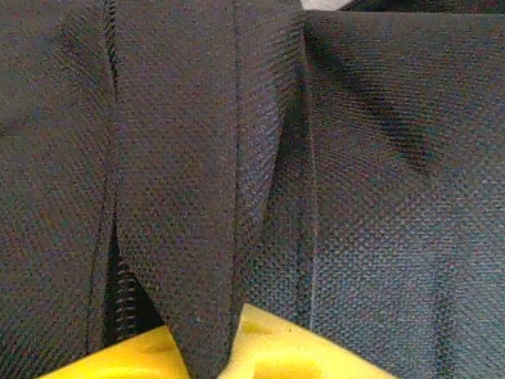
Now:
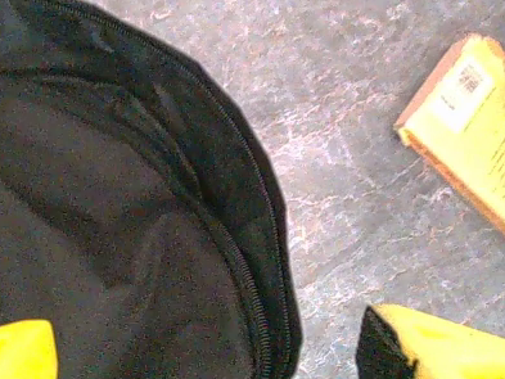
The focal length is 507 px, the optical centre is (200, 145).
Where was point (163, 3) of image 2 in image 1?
out of view
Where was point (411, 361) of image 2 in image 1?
on the gripper
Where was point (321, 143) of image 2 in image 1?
hidden
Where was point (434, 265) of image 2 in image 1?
out of view
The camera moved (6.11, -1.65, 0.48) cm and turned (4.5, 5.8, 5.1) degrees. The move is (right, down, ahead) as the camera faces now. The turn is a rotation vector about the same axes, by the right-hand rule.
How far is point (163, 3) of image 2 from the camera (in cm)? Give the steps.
In image 1: out of view, so can't triangulate
Depth ≈ 37.2 cm
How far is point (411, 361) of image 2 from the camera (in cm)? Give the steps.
In image 1: it moves with the camera, so can't triangulate
Depth ≈ 7.1 cm
